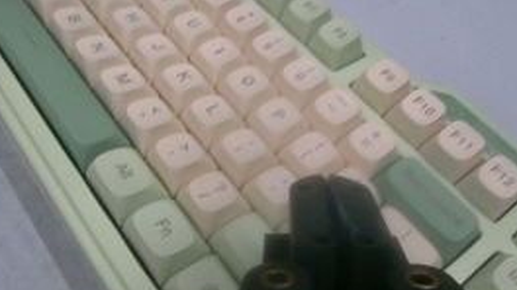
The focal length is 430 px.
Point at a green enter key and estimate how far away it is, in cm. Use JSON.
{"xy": [425, 204], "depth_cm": 13.9}
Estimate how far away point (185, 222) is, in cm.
12.6
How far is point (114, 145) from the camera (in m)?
0.138
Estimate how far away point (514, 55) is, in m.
0.261
